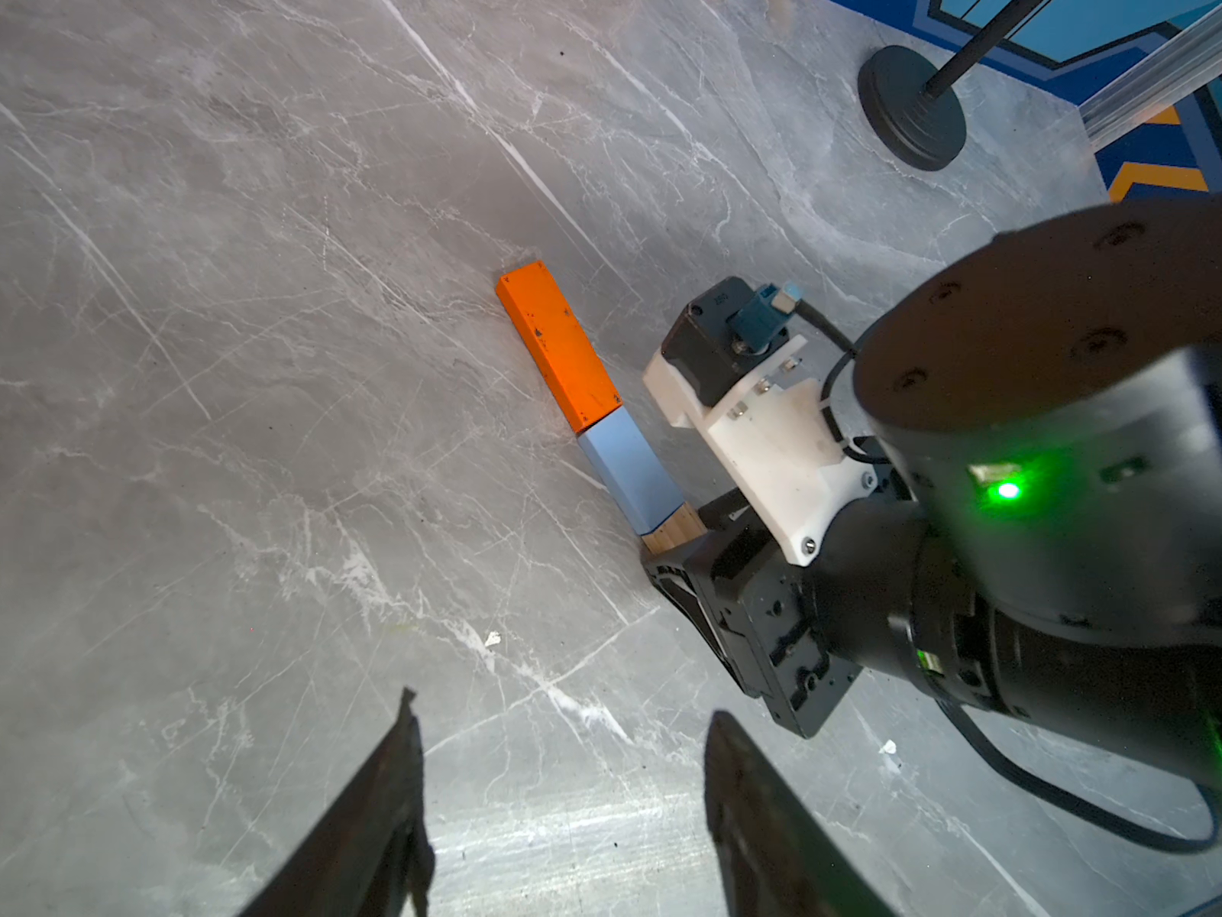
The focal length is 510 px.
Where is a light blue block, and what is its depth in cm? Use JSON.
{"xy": [643, 488], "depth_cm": 27.5}
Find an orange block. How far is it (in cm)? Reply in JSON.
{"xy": [577, 377], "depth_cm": 27.8}
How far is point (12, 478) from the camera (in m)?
0.200
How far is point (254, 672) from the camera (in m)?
0.211
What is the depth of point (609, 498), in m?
0.282
